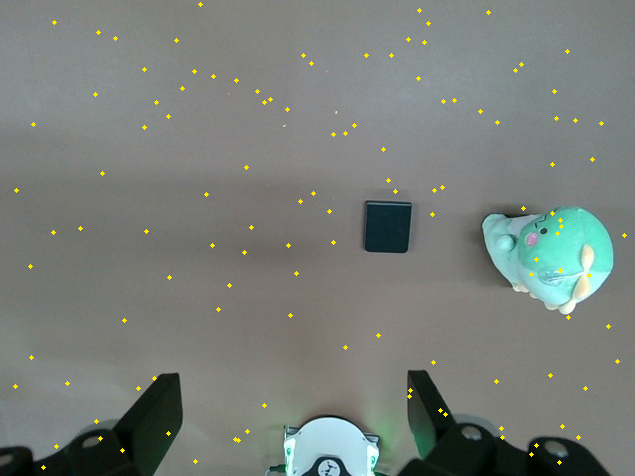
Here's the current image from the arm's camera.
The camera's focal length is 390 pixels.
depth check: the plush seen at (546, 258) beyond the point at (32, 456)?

Yes.

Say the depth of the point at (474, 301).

Around 65.5 centimetres.

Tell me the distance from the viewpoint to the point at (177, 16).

Around 56.8 centimetres.

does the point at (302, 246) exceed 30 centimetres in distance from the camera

Yes.

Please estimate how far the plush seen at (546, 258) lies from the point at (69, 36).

Around 75.3 centimetres.

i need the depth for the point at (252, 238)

Around 65.8 centimetres.

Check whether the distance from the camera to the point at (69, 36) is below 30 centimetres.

No.

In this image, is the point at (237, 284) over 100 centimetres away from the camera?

No.

